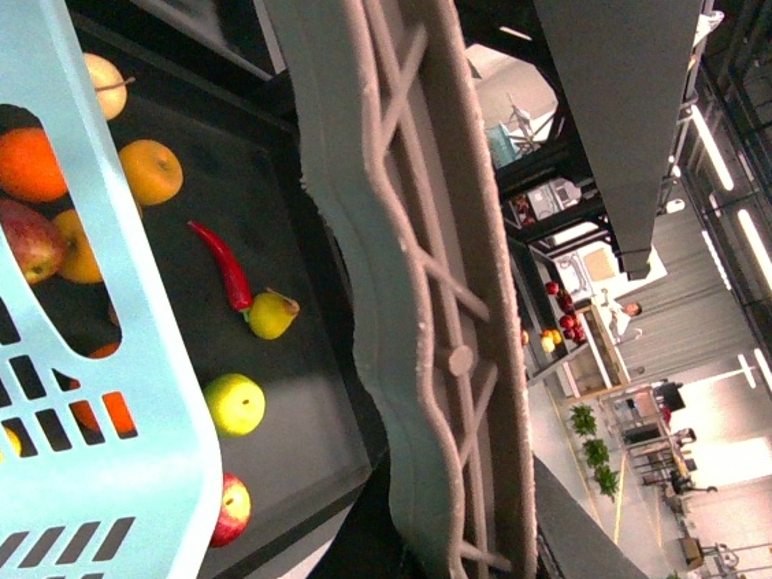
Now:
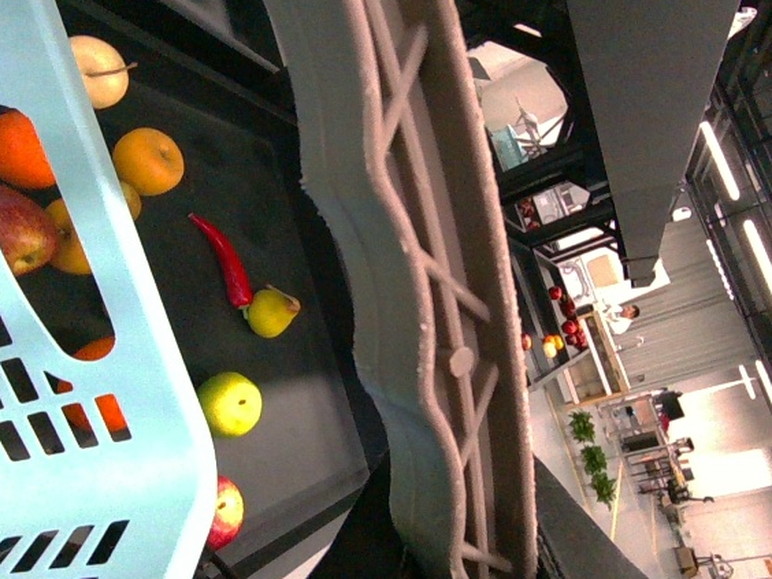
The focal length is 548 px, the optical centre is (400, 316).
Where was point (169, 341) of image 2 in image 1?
[180, 340]
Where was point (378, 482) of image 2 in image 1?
on the gripper
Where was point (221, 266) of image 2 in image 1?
[221, 271]
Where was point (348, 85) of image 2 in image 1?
on the gripper
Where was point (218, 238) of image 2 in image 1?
[217, 244]
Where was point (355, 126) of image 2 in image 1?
on the gripper
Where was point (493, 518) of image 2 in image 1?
on the gripper
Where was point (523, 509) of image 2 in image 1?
on the gripper
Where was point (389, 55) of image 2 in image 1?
on the gripper
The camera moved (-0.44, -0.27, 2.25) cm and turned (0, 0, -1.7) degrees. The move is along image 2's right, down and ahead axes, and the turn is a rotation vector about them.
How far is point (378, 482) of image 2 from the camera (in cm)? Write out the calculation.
Same point in image 1: it moves with the camera, so can't triangulate
Estimated depth ~ 7.5 cm
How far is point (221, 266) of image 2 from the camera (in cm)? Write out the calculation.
Same point in image 1: (221, 271)
Lens distortion: small
Corrected for the turn = (221, 271) rotated by (0, 0, 1.7) degrees = (222, 266)
Parallax in x = 222 - 221 = 1 px, too small to triangulate
Estimated depth ~ 77.6 cm
